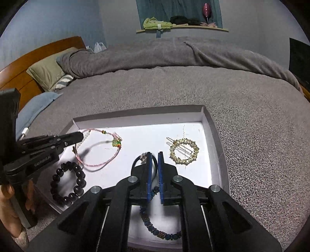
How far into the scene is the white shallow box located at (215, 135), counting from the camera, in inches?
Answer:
5.4 in.
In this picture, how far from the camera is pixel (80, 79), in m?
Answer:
0.763 m.
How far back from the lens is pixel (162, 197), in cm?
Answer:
6.6 cm.
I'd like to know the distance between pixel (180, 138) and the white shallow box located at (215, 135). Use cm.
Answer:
5.9 cm.
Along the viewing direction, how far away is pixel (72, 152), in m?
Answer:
0.202 m.
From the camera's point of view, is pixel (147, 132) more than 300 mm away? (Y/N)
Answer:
N.
